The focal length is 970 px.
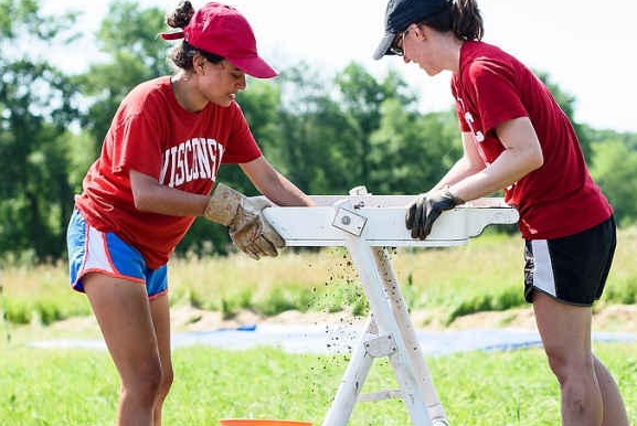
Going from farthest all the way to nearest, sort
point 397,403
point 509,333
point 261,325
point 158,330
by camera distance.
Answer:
point 261,325 > point 509,333 > point 397,403 > point 158,330

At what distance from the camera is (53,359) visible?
28.2 feet

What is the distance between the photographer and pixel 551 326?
3277 millimetres

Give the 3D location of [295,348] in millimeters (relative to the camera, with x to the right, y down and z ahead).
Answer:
(-217, 1269, 9091)

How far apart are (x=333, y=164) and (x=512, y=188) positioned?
149ft

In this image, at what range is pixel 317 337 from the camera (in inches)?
386

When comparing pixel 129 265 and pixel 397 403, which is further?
pixel 397 403

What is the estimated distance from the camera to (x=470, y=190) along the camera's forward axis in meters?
2.99

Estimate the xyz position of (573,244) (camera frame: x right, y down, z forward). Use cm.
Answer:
(86, 10, 324)

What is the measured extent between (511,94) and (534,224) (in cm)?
48

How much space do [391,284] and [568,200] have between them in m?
0.67

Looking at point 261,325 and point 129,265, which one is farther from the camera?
point 261,325

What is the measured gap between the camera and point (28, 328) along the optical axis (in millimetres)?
13588

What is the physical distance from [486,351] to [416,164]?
37.7 metres

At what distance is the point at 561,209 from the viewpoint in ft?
10.7

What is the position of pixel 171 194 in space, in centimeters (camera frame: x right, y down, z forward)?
(-47, -6, 313)

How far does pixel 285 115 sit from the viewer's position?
48528mm

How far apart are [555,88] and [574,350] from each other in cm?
5259

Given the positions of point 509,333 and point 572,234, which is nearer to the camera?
point 572,234

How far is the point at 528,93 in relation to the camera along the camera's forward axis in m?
3.19

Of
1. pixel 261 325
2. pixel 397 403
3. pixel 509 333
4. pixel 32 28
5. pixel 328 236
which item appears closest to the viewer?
pixel 328 236

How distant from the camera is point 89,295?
3340mm

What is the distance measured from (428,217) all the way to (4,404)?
437 cm
